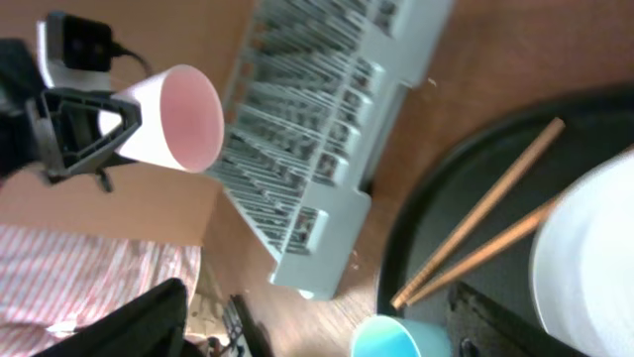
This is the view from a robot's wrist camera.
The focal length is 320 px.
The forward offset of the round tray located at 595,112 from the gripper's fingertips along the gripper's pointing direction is 18 centimeters.
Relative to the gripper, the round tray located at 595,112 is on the right.
